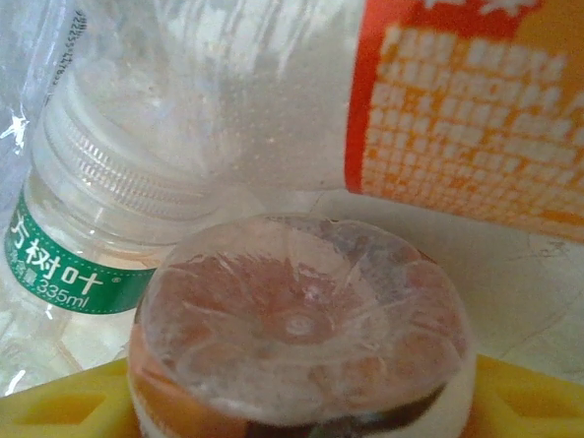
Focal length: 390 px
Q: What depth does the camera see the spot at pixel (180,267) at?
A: 6.9 centimetres
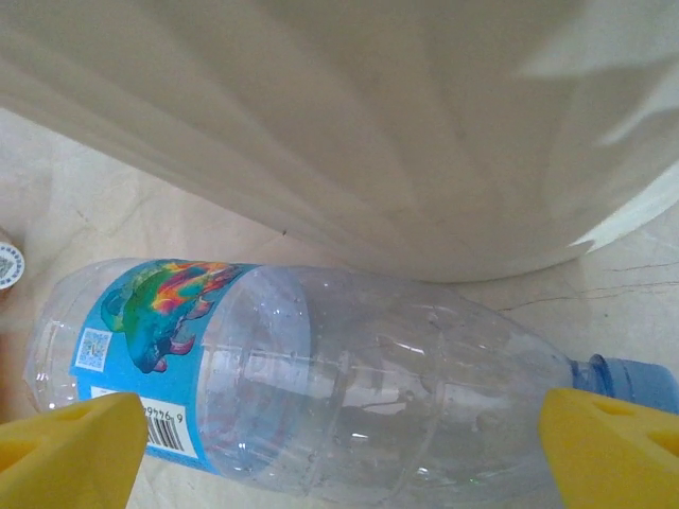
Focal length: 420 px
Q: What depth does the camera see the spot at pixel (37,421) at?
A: 7.6 centimetres
